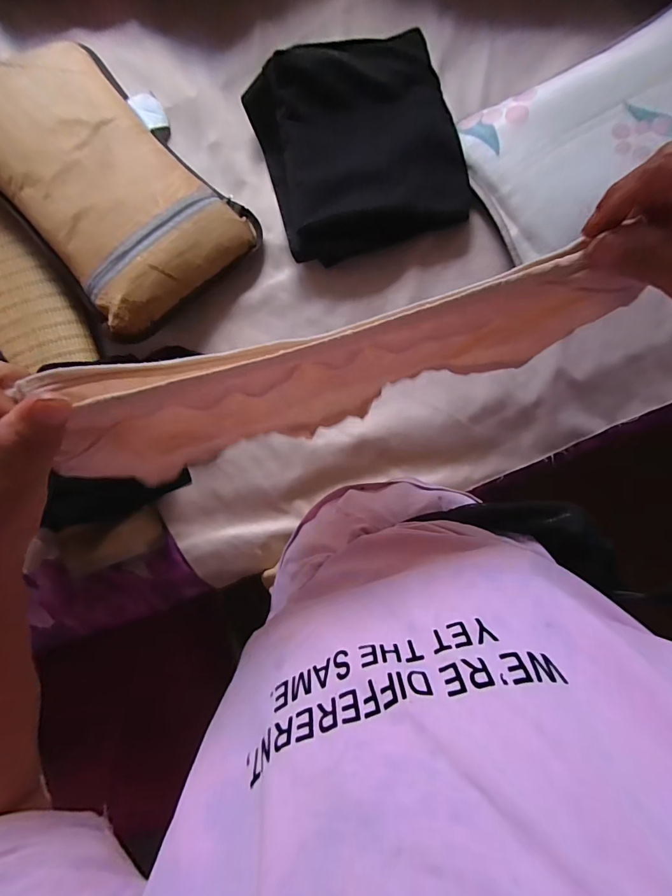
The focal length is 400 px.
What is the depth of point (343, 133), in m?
0.52
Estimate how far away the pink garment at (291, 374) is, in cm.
27.8
